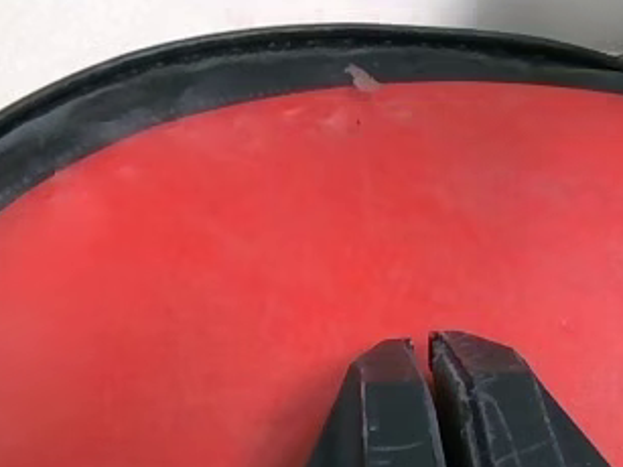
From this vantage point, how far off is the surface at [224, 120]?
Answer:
13.9 cm
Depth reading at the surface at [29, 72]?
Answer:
18.5 cm
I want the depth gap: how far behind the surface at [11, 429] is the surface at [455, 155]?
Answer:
3.2 cm
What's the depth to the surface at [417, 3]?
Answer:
20.5 cm
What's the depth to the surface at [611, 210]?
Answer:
12.6 cm
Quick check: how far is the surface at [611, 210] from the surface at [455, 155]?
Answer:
2.7 cm
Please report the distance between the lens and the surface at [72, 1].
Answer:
20.6 cm
